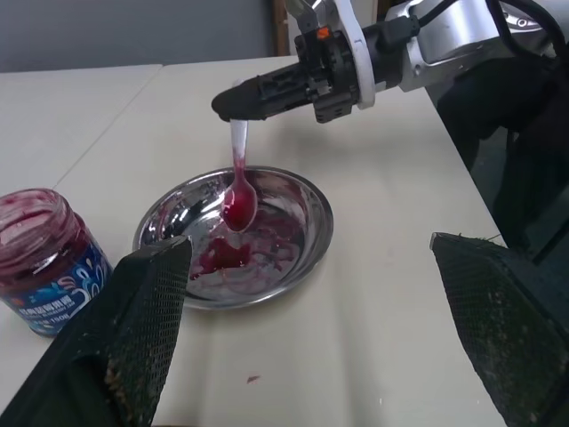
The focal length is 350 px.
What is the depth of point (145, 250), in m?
0.081
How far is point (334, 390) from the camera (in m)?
0.177
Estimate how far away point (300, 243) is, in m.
0.242
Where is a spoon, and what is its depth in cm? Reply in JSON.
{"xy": [237, 181], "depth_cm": 25.4}
